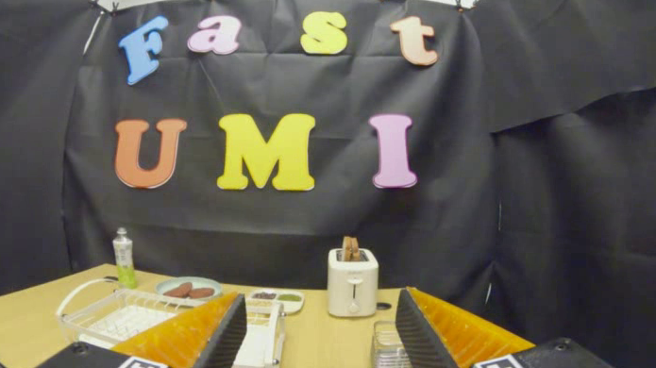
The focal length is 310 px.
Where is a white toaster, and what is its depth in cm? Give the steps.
Location: (352, 283)
Opposite edges: (327, 282), (377, 282)
Apparent size = 377 - 327 = 50 px
Physical size ≈ 11.8 cm
Distance from the camera = focal length * physical size / apparent size = 310 * 11.8 / 50 = 73.2 cm
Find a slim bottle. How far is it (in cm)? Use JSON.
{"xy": [124, 259], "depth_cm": 70.9}
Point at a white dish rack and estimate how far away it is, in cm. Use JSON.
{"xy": [267, 344], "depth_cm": 37.6}
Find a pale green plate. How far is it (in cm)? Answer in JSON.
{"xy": [189, 289], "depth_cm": 77.9}
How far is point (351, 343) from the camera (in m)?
0.539
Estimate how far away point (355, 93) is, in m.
1.110
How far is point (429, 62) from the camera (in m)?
1.130
